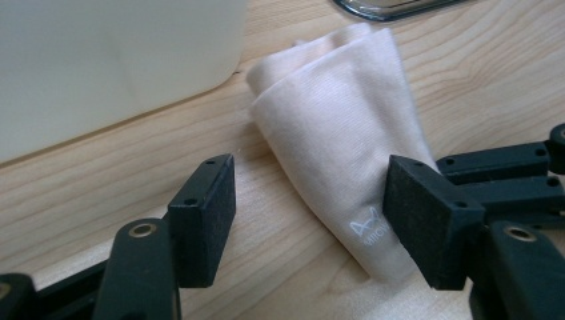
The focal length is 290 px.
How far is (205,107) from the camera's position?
5.24 inches

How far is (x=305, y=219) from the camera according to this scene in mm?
118

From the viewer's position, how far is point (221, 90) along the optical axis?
139 millimetres

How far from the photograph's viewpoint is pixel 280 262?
0.108 metres

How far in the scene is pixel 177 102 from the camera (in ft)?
0.432

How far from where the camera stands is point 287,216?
4.60 inches

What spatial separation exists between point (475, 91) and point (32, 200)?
222 mm

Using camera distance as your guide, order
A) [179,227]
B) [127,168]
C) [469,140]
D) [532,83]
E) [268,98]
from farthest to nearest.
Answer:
[532,83]
[469,140]
[127,168]
[268,98]
[179,227]

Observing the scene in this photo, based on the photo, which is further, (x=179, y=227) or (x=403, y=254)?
(x=403, y=254)

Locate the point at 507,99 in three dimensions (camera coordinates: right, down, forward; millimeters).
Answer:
(135, -37, 172)

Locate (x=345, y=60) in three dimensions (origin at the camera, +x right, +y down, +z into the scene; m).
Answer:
(0.020, -0.032, 0.091)

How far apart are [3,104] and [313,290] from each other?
0.376 ft

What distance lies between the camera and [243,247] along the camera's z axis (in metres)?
0.109

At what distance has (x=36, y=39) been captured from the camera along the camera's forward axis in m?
0.073

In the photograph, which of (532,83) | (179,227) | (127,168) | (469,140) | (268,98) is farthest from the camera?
(532,83)

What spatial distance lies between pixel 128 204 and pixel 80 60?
52 mm

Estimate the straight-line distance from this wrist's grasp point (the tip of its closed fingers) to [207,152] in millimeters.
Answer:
44

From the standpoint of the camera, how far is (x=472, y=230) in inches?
2.43

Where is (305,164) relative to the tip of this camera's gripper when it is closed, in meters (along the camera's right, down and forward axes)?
(-0.001, -0.006, -0.010)

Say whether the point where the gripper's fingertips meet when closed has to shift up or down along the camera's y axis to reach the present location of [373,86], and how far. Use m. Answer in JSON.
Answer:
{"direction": "up", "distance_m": 0.031}

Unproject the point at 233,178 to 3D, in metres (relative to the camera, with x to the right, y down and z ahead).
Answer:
(-0.016, 0.006, 0.097)

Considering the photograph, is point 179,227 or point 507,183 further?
point 507,183

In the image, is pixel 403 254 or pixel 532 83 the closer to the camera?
pixel 403 254

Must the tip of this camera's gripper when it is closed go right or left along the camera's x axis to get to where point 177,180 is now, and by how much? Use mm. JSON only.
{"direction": "left", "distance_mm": 51}

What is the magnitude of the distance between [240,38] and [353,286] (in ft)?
0.356

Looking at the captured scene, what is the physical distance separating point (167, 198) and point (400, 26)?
17.5 centimetres
